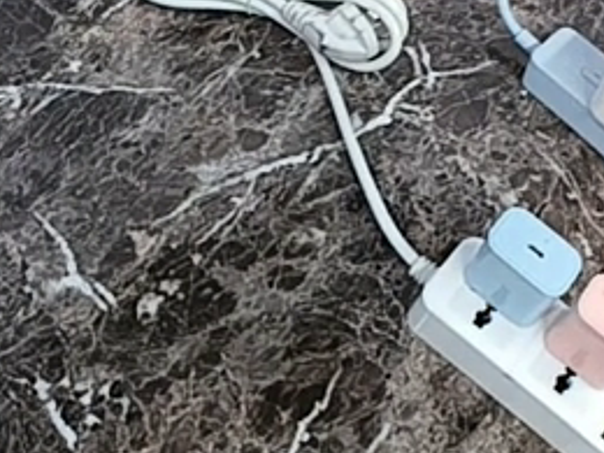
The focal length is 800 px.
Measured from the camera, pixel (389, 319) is 395 mm away.
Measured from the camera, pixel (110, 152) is 427 mm away.
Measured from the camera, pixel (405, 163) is 438 mm away.
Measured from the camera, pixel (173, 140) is 434 mm away.
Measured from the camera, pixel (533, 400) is 356 mm away.
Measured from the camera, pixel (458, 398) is 378 mm away.
